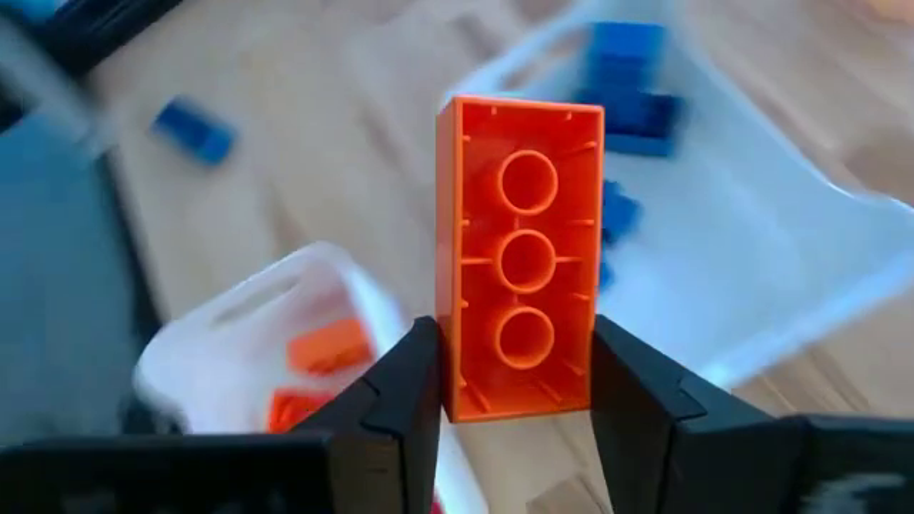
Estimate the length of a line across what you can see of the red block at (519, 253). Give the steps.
Real size ≈ 6.2 cm
Edges: (519, 100), (519, 417)
Size in the image = 417 - 100 = 317 px
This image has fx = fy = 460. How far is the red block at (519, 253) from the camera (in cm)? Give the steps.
Depth = focal length × real size / size in the image = 460 × 6.2 / 317 = 9.0 cm
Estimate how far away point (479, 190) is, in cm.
9.2
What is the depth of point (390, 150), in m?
0.349
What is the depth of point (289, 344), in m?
0.303
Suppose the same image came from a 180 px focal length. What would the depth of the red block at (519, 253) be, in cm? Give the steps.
Depth = focal length × real size / size in the image = 180 × 6.2 / 317 = 3.5 cm
